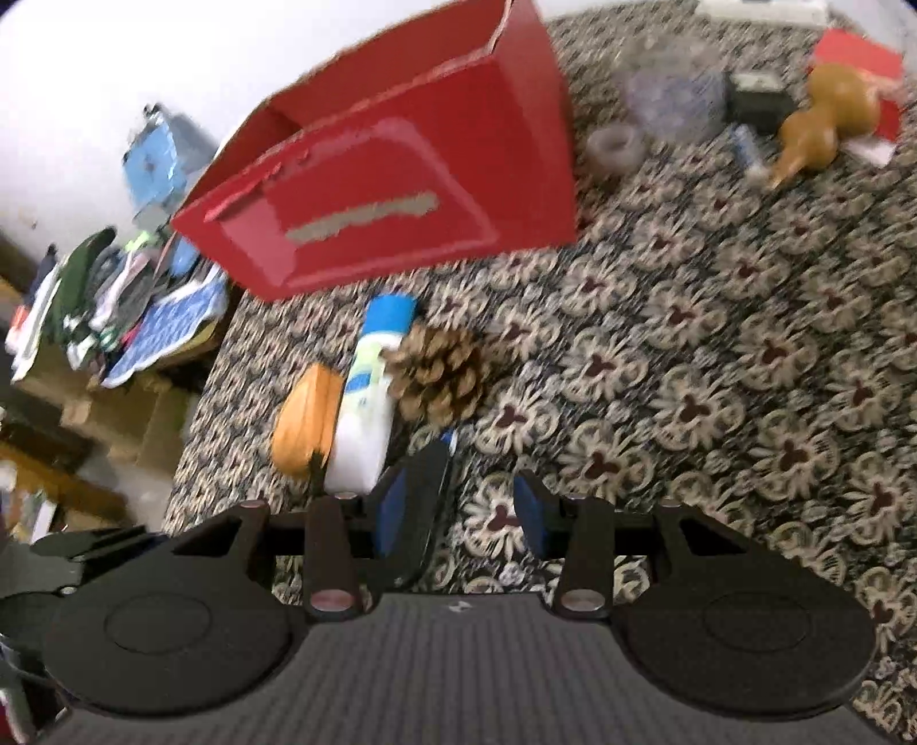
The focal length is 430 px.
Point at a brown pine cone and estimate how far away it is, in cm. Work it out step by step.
Pixel: (441, 372)
Endpoints: (386, 361), (484, 389)
Apparent size = √((484 - 386)² + (389 - 361)²) = 102 px
Real size ≈ 4.9 cm
Distance = focal length × real size / apparent size = 430 × 4.9 / 102 = 20.7 cm
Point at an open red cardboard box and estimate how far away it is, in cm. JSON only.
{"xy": [389, 188], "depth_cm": 22.3}
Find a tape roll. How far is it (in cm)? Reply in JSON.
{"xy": [616, 146], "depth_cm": 25.8}
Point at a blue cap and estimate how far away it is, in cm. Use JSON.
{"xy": [391, 313], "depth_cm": 25.2}
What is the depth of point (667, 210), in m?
0.22
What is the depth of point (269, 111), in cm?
35.3
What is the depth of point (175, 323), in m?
0.53
